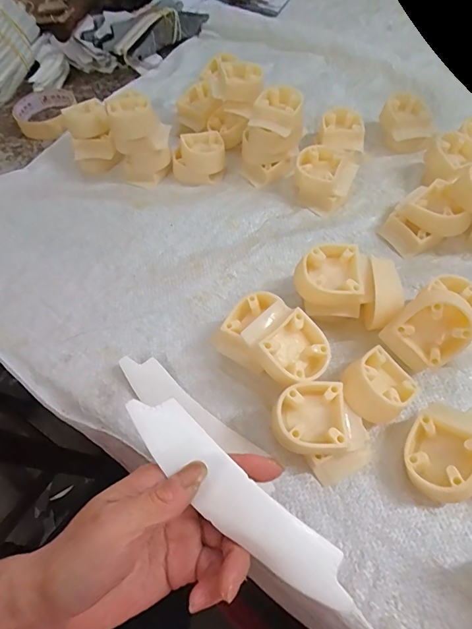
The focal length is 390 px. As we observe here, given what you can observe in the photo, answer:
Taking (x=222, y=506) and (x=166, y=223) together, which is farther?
(x=166, y=223)

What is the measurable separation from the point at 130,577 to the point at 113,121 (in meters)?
0.44

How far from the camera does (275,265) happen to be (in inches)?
15.05

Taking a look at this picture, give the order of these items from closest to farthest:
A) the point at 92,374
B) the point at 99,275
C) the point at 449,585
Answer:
the point at 449,585 → the point at 92,374 → the point at 99,275

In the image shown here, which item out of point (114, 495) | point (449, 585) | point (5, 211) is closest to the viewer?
point (114, 495)

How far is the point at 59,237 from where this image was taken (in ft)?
1.40

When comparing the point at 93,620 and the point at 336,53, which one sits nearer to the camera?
the point at 93,620

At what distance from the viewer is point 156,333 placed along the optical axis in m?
0.35

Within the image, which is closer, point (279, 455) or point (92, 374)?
point (279, 455)

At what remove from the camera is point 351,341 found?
1.108ft

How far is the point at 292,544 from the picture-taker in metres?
0.21

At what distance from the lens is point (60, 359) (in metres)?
0.35

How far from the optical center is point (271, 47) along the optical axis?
23.64 inches

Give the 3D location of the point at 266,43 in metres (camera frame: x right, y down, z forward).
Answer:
(0.048, -0.423, 0.606)

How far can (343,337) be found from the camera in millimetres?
339

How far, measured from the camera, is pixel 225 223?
1.368ft

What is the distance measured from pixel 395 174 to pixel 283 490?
364mm

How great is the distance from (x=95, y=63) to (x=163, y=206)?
14.86 inches

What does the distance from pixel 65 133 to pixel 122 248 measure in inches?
9.09

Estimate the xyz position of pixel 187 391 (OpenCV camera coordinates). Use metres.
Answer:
(-0.041, 0.065, 0.326)

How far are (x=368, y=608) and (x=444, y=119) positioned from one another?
0.53 meters

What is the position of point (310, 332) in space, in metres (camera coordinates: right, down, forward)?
(0.055, 0.014, 0.290)

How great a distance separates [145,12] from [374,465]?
697mm
